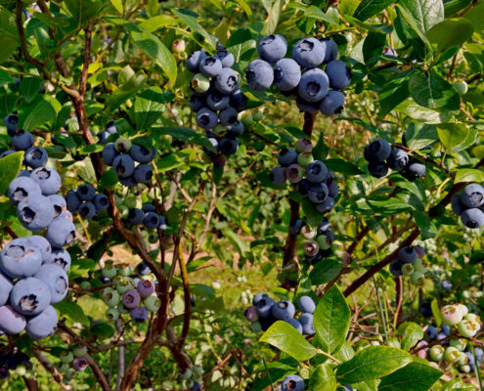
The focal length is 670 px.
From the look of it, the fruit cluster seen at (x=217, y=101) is 41.1 cm from the camera.
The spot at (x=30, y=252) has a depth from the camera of 31.3 cm.
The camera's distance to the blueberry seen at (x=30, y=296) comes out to 30.3 cm.
